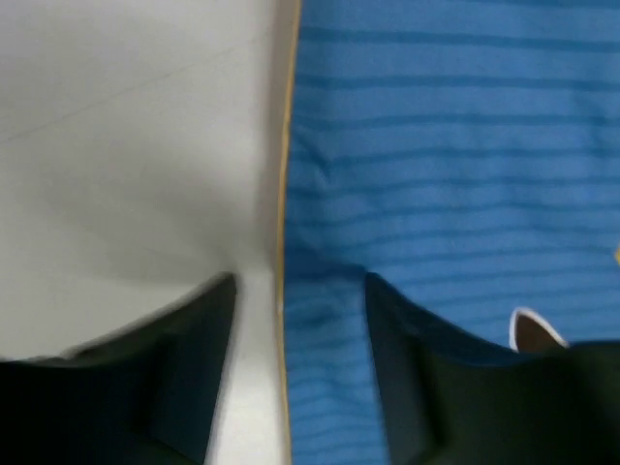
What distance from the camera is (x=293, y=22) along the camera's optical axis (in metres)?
0.112

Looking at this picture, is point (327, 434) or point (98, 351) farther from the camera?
point (327, 434)

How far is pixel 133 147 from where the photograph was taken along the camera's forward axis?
0.121 meters

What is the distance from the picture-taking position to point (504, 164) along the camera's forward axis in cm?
13.7

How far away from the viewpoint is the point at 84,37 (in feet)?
0.348

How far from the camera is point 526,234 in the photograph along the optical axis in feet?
0.501

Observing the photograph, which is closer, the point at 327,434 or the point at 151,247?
the point at 151,247

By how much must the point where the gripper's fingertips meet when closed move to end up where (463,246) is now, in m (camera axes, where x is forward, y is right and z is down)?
(0.001, 0.066, -0.013)

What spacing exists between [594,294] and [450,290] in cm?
7.1

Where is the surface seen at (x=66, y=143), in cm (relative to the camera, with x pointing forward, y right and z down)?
(11.8, -7.7, -2.9)

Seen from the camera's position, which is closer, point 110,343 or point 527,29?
point 110,343

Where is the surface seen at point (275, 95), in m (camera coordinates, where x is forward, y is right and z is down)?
(0.120, -0.012, -0.045)

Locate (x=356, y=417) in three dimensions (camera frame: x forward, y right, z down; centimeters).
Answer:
(18.1, 2.1, 8.6)

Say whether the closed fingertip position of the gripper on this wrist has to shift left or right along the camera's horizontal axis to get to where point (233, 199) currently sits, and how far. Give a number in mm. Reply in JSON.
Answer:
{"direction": "left", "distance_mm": 22}

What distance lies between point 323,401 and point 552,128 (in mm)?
147

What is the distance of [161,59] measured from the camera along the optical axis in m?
0.111

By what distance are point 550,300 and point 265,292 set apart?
127 millimetres

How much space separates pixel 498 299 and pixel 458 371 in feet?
0.428

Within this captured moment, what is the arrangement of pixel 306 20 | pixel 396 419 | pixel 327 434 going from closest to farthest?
pixel 396 419
pixel 306 20
pixel 327 434

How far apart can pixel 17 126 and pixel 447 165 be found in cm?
13.8

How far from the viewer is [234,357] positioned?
0.534ft

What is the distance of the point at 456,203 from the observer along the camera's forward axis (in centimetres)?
14.1

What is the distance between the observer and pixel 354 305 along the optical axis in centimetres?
15.5

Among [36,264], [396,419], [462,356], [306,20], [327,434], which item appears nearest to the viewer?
[462,356]

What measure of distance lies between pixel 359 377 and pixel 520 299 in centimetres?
8.0

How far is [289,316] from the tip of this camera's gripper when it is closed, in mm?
16

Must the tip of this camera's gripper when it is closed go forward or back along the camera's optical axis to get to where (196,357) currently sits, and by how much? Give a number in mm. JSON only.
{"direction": "back", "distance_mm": 53}
